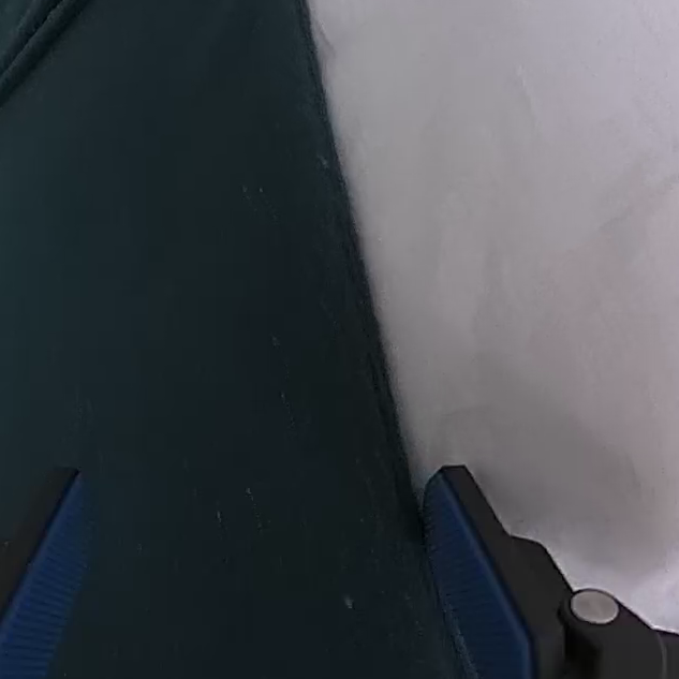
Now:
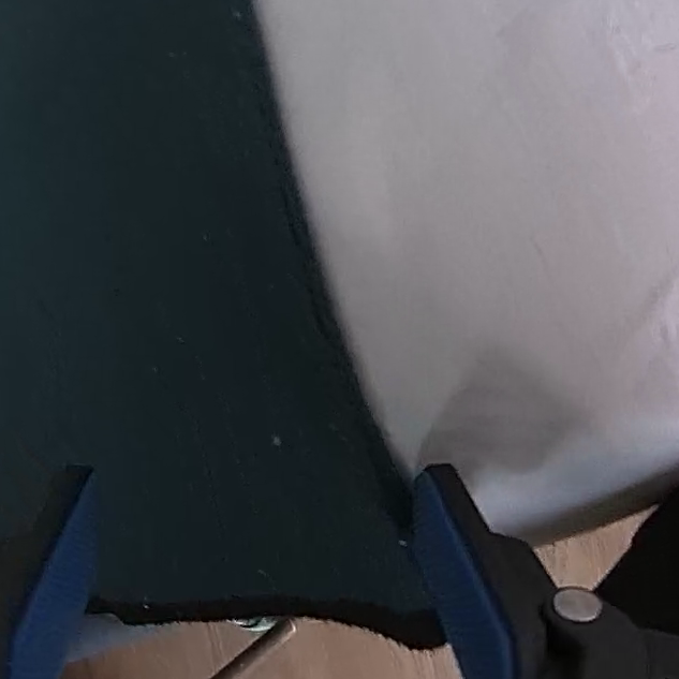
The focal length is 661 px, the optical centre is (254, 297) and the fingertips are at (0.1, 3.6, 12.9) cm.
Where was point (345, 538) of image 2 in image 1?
out of view
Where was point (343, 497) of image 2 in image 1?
[408, 652]
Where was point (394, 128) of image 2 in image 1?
[487, 313]
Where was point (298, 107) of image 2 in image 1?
[384, 278]
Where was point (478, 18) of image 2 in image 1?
[580, 208]
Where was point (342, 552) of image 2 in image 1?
out of view
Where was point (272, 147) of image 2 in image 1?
[358, 319]
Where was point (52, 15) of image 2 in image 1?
[107, 114]
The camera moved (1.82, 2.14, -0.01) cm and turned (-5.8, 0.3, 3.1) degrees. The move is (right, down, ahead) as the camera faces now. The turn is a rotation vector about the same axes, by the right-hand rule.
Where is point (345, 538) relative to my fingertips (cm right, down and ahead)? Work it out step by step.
Match in image 1: out of view, so can't triangulate
Estimated depth: about 13.8 cm
Right of the camera: about 2.0 cm
Down from the camera: about 5.3 cm
From the fingertips = (right, down, depth) - fingertips = (2.0, 5.3, 13.8) - (0.1, 3.6, 12.9) = (1.9, 1.7, 0.9) cm
Between the fingers? no
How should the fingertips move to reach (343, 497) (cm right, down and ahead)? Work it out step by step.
Match in image 1: (408, 652)
Lens distortion: too large to triangulate
Estimated depth: about 13.8 cm
Right of the camera = (x - centre x) * depth / focal length = (343 - 254) * 13.8 / 661 = 1.9 cm
Down from the camera = (y - centre y) * depth / focal length = (497 - 297) * 13.8 / 661 = 4.2 cm
From the fingertips = (right, down, depth) - fingertips = (1.9, 4.2, 13.8) - (0.1, 3.6, 12.9) = (1.8, 0.6, 0.9) cm
Between the fingers? maybe
